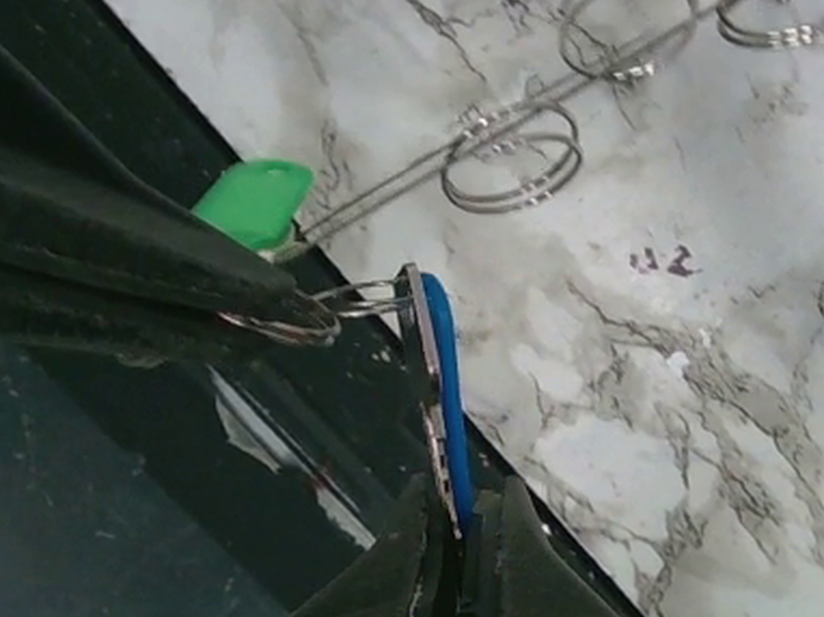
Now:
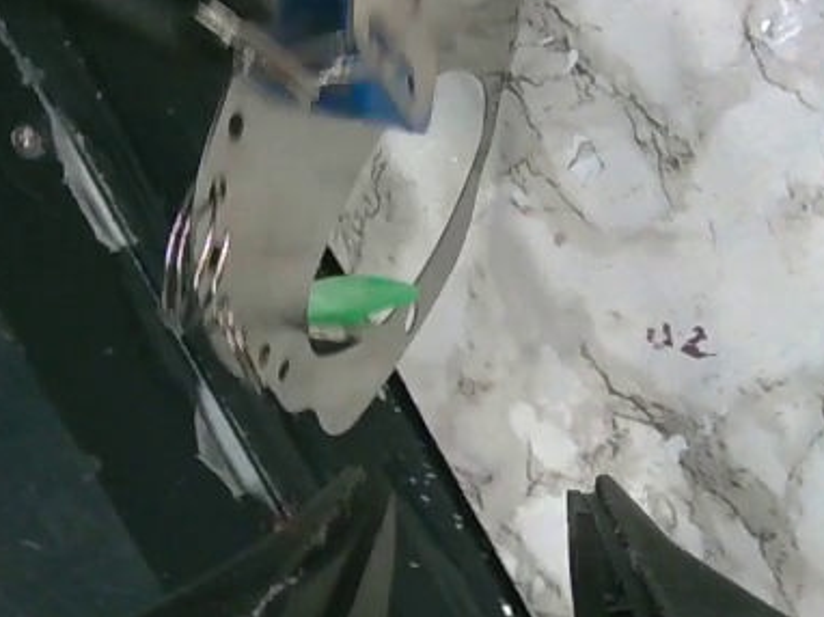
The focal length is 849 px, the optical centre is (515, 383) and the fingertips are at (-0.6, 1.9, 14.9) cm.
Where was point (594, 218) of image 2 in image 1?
[555, 155]
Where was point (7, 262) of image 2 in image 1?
[2, 291]
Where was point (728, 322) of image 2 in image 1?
[709, 236]
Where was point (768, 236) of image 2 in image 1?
[739, 143]
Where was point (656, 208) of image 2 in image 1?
[618, 133]
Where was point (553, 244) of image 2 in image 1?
[519, 188]
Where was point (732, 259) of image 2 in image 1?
[704, 174]
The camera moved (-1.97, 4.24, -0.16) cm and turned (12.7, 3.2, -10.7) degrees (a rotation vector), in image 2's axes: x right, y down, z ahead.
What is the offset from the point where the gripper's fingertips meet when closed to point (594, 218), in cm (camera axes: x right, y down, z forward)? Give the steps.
Match in image 1: (555, 155)
Lens distortion: small
Corrected for the turn = (555, 155) rotated by (-12.7, -3.2, 10.7) degrees = (530, 354)
Disparity in y = 354 − 218 = 136 px
Pixels from centre = 354 − 383 = -29 px
Depth = (focal length × move down − pixels from centre × move ahead) / disparity = (849 × 4.24 − (-29) × (-0.16)) / 136 = (3599.76 − 4.64) / 136 = 3595.12 / 136 = 26.4 cm
Right of the camera = (x − centre x) × depth / focal length = (594 − 515) × 26.4 / 849 = 2.5 cm
Down from the camera = (y − centre y) × depth / focal length = (218 − 383) × 26.4 / 849 = -5.1 cm
Offset = (right, down, depth) − fingertips = (2.5, -5.1, 26.4) − (-0.6, 1.9, 14.9) = (3.1, -7.0, 11.5) cm
Would closing now pinch that exact spot? no
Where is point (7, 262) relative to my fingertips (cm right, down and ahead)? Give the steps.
Match in image 1: (2, 291)
Lens distortion: small
Corrected for the turn = (2, 291) rotated by (-12.7, -3.2, 10.7) degrees = (-49, 378)
Disparity in y = 378 − 262 = 116 px
Pixels from centre = 378 − 383 = -5 px
Depth = (focal length × move down − pixels from centre × move ahead) / disparity = (849 × 4.24 − (-5) × (-0.16)) / 116 = (3599.76 − 0.8) / 116 = 3598.96 / 116 = 31.0 cm
Right of the camera ≈ -18.8 cm
Down from the camera ≈ -4.5 cm
Offset = (right, down, depth) − fingertips = (-18.8, -4.5, 31.0) − (-0.6, 1.9, 14.9) = (-18.2, -6.4, 16.1) cm
Would closing now pinch that exact spot? no
